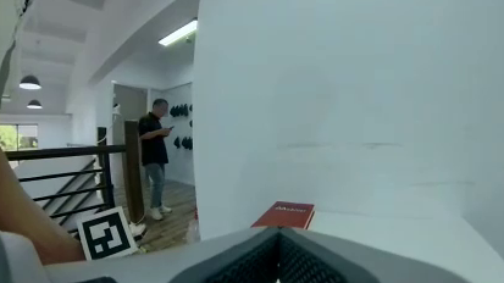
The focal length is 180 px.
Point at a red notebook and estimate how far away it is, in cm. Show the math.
Position in the image: (283, 215)
Opposite edges: (263, 213), (313, 216)
Span in pixels = sqrt((313 - 263)**2 + (216 - 213)**2) = 50 px
Physical span ~ 18.6 cm
Depth = focal length * physical span / span in pixels = 180 * 18.6 / 50 = 67.0 cm
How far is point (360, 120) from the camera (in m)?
0.669
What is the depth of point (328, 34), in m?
0.705
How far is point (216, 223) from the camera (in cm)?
100.4
